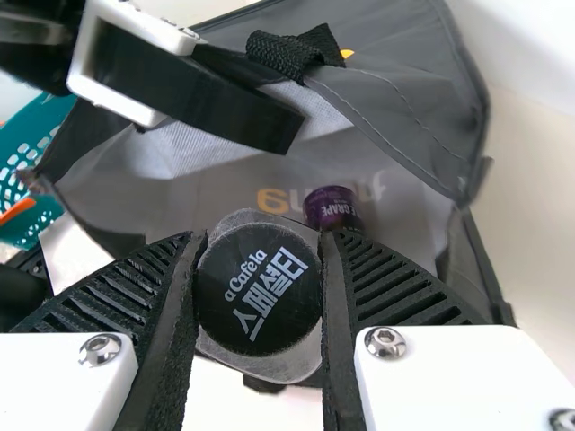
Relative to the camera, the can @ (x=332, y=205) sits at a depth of 33 cm.
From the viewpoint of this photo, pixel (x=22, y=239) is 52 cm away.
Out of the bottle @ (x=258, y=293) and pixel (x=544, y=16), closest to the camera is the bottle @ (x=258, y=293).
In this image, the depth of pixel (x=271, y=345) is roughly 10 cm.
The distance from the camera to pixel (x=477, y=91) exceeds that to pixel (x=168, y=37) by 4 cm.
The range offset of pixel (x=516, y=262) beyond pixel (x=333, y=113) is 14 cm.
